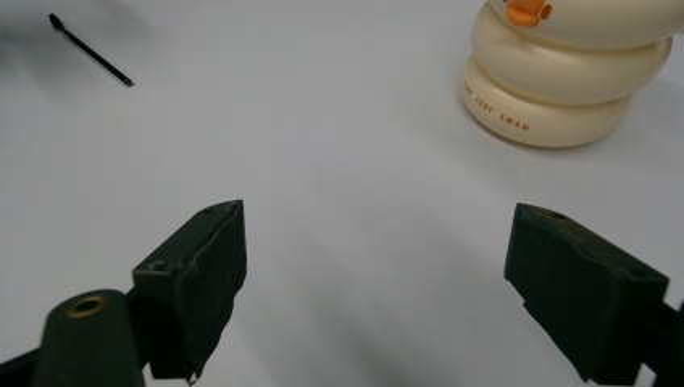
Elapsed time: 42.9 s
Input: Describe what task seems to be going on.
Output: The open gripper seems to be poised over a table, perhaps about to pick something up, though the exact task isn't clear.
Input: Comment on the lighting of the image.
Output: The lighting is dim and diffuse, with soft shadows on the surface.
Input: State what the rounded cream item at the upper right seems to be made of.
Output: It seems to be made of smooth plastic or a similar moulded material.
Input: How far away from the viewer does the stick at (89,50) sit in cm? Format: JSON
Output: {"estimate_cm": 32.5}
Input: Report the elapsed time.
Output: The elapsed time is 42.9 s.
